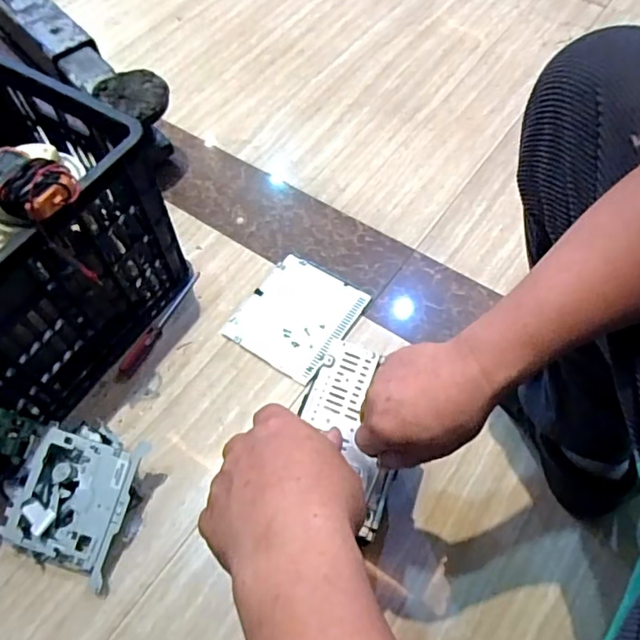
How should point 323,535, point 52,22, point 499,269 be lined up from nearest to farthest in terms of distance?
point 323,535 → point 499,269 → point 52,22

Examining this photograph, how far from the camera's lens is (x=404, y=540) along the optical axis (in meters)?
0.656

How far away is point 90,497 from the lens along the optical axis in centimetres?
64.3

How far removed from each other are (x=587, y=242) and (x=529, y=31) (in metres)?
1.046

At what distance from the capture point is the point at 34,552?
64.1 centimetres

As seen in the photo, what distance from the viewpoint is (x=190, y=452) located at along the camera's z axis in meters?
0.728

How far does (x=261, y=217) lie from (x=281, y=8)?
623mm

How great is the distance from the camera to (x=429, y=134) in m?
1.023

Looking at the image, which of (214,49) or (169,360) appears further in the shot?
(214,49)

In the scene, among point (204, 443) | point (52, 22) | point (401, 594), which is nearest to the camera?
point (401, 594)

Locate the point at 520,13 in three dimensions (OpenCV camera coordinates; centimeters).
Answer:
(44.4, -68.0, 122.3)

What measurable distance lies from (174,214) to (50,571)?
57.0 centimetres

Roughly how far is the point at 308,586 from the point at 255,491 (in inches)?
2.38

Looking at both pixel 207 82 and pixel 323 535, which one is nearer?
pixel 323 535

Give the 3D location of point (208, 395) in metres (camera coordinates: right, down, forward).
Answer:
(-0.159, 0.107, 0.769)

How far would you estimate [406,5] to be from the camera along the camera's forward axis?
1262 millimetres

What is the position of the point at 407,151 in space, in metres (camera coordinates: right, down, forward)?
(0.163, -0.313, 1.014)

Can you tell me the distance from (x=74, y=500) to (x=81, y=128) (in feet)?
1.565

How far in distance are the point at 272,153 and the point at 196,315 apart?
1.173 feet

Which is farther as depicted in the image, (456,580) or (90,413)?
(90,413)

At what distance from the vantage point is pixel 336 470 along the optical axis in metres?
0.267

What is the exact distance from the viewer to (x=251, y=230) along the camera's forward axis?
0.915m

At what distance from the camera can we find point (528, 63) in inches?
44.22
